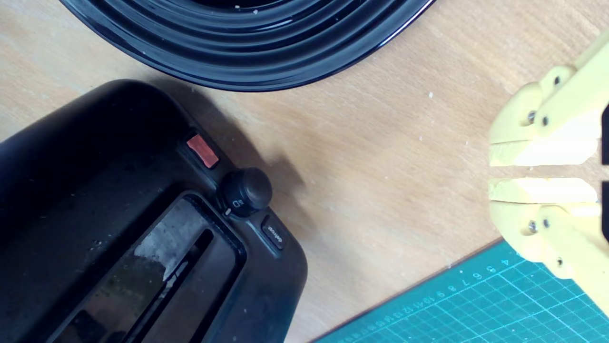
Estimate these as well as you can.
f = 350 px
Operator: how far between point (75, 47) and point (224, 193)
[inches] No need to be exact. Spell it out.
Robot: Nine inches
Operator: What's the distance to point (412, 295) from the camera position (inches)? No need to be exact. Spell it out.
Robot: Fourteen inches
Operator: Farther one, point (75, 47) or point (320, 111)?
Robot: Point (75, 47)
